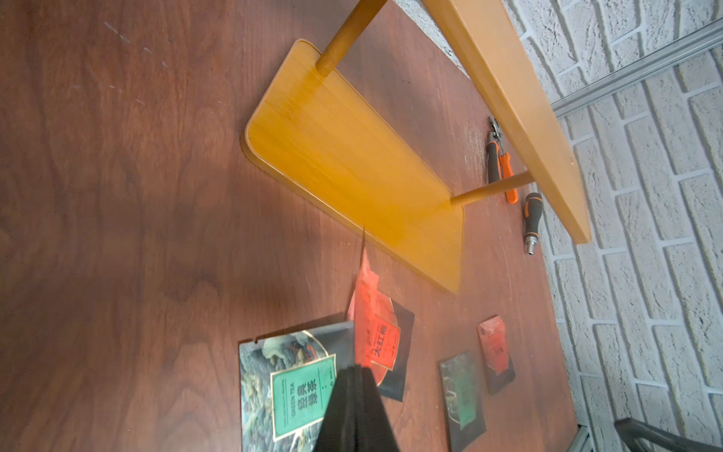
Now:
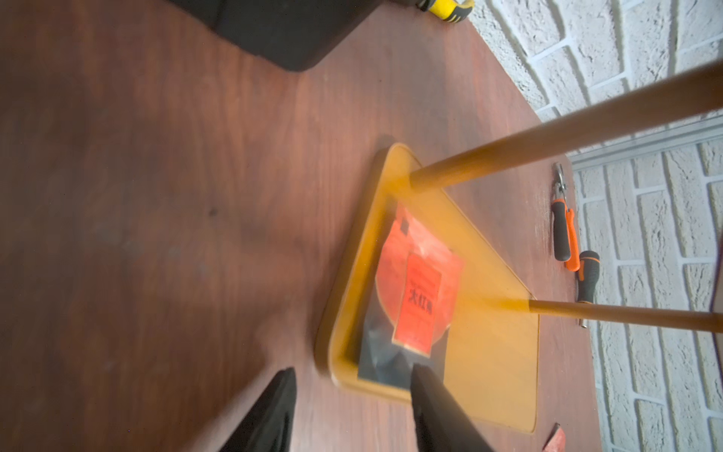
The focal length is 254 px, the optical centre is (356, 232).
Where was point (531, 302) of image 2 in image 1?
[452, 198]
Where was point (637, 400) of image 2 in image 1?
[594, 325]
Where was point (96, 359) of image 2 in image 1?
[106, 81]
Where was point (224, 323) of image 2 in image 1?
[178, 97]
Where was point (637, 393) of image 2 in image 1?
[594, 318]
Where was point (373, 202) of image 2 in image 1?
[282, 65]
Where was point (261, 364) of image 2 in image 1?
[202, 128]
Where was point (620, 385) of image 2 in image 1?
[579, 315]
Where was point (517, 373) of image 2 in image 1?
[435, 240]
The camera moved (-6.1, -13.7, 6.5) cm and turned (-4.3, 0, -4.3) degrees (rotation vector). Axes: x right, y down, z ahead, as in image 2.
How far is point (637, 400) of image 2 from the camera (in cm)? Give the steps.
Same point in image 1: (594, 325)
Lens distortion: small, but non-square pixels can throw off triangulation
Depth ~ 54.4 cm
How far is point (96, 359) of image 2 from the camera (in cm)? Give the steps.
Same point in image 1: (106, 81)
Lens distortion: small, but non-square pixels can throw off triangulation
Depth ~ 7.3 cm
